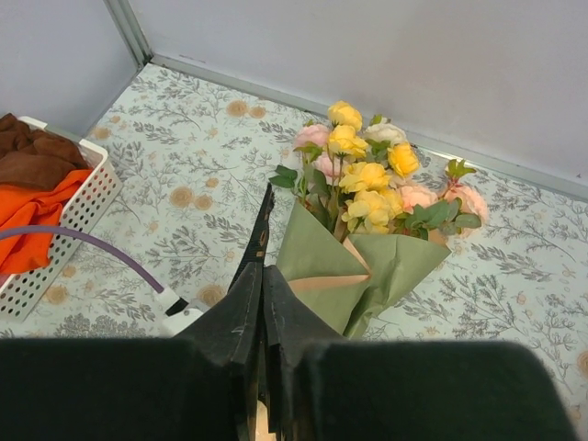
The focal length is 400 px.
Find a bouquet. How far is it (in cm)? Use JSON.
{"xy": [370, 222], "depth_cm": 52.6}
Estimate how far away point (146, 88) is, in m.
0.78
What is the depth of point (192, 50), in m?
0.77
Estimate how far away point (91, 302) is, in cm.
58.9
